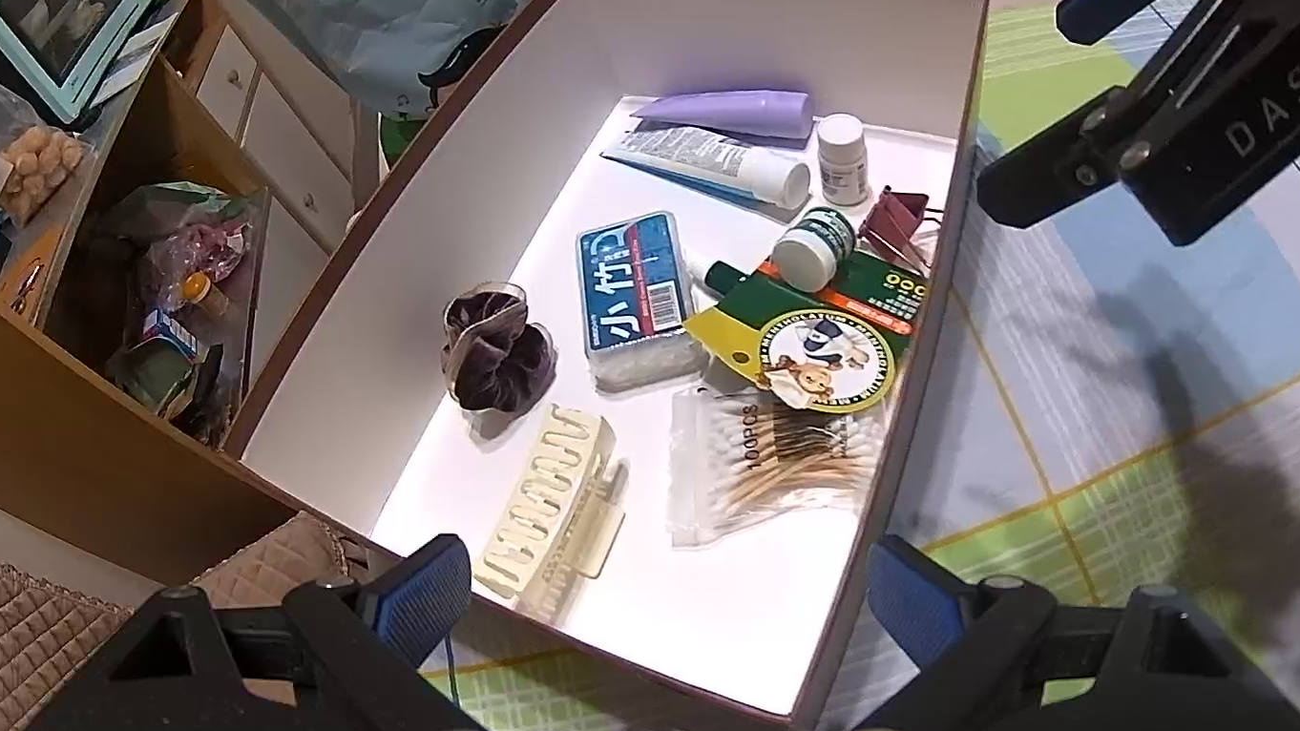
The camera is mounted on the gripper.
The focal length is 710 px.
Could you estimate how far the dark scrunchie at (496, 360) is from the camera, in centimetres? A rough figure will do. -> 33 centimetres or so.
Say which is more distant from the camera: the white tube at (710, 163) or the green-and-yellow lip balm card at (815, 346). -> The white tube is farther.
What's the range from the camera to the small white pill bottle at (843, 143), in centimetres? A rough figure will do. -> Somewhere near 35 centimetres.
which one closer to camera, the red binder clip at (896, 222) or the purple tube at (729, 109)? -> The red binder clip is nearer.
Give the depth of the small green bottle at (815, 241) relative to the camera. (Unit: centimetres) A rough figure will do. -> Approximately 33 centimetres.
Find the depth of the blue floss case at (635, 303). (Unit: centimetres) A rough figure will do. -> It's 35 centimetres away.
